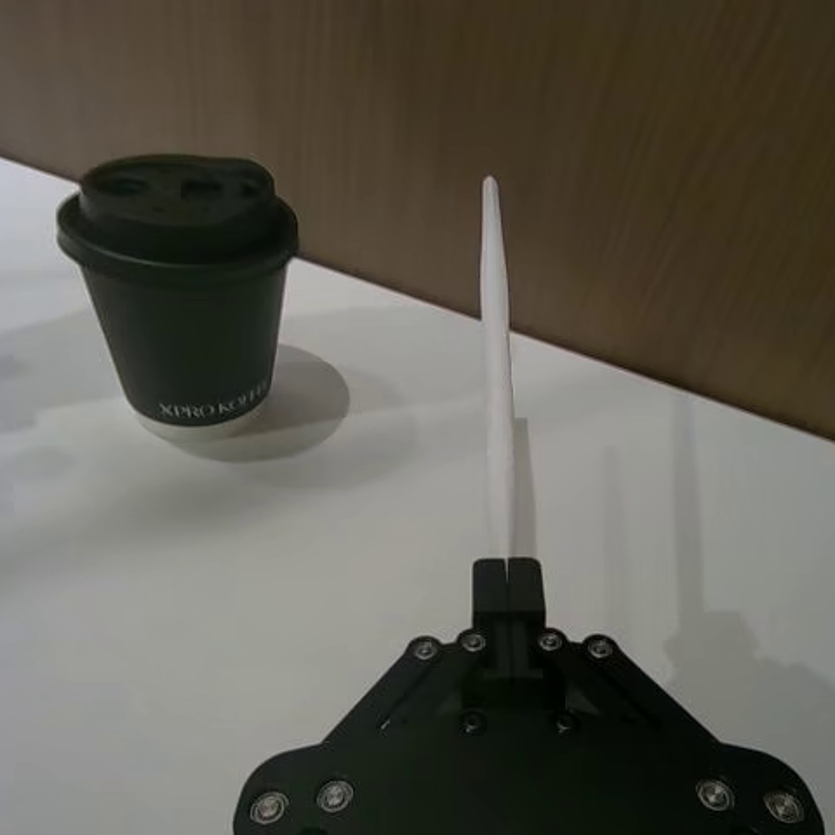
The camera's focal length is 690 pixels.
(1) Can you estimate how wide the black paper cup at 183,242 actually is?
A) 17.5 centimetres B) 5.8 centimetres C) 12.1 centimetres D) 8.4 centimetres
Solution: D) 8.4 centimetres
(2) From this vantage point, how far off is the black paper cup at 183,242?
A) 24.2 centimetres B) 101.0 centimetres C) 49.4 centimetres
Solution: A) 24.2 centimetres
